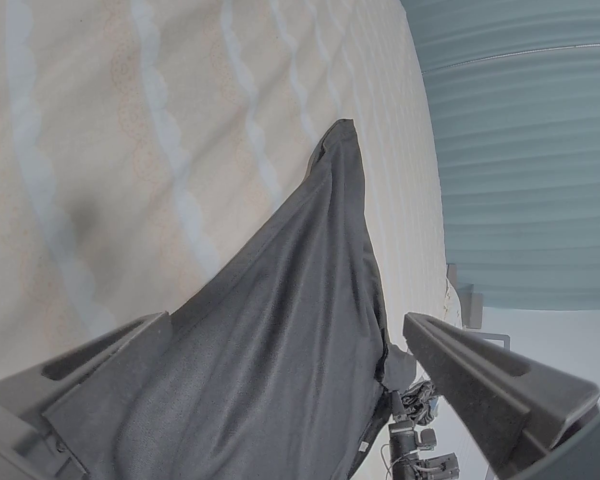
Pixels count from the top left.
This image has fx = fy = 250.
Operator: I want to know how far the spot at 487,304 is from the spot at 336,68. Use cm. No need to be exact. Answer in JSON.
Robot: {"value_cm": 215}
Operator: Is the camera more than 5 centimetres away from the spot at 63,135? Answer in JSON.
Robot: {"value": true}
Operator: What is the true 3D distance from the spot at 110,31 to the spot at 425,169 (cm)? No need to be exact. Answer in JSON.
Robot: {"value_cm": 92}
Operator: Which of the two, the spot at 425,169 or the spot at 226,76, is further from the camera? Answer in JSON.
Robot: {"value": "spot at 425,169"}
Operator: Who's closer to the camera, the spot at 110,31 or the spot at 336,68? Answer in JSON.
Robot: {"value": "spot at 110,31"}
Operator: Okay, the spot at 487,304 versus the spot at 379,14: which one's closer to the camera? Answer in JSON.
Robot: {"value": "spot at 379,14"}
